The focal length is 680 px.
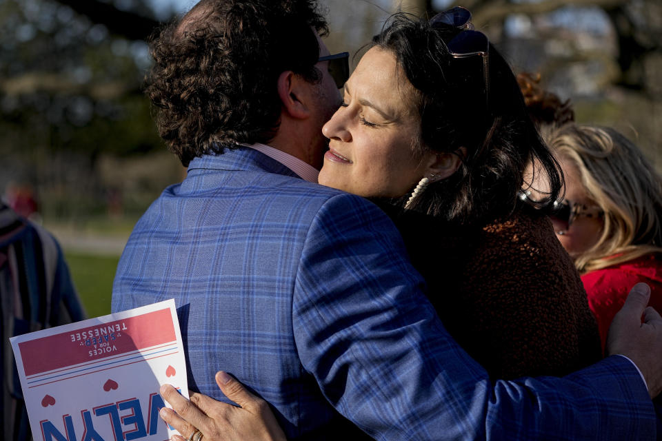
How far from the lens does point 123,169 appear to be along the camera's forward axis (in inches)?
1586

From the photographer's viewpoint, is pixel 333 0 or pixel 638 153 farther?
pixel 333 0

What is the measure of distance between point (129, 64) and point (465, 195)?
24.5 meters

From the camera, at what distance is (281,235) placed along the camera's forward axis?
63.9 inches

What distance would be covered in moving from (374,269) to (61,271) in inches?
73.9

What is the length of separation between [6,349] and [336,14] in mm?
8620

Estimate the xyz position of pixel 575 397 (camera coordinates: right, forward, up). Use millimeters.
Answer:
(573, 1604, -416)

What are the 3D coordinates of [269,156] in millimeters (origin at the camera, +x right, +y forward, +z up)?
(-176, 1952, 182)

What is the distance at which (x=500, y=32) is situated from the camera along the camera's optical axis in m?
7.60

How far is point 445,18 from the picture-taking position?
2.02 meters

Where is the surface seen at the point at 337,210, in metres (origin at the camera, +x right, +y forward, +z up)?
(0.02, 1.62, 0.02)

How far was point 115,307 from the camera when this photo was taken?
6.73ft

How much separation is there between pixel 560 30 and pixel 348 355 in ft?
36.2

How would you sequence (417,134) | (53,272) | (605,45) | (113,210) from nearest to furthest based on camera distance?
1. (417,134)
2. (53,272)
3. (605,45)
4. (113,210)

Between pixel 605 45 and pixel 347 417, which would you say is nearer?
pixel 347 417

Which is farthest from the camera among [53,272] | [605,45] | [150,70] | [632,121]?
[605,45]

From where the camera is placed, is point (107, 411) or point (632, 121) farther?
point (632, 121)

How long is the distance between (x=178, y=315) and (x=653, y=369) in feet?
4.17

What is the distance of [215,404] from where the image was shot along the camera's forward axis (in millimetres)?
1731

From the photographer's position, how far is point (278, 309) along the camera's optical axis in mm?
1603

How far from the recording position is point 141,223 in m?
2.10

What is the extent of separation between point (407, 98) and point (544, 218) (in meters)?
0.53

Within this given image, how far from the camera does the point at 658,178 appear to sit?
3.04 m
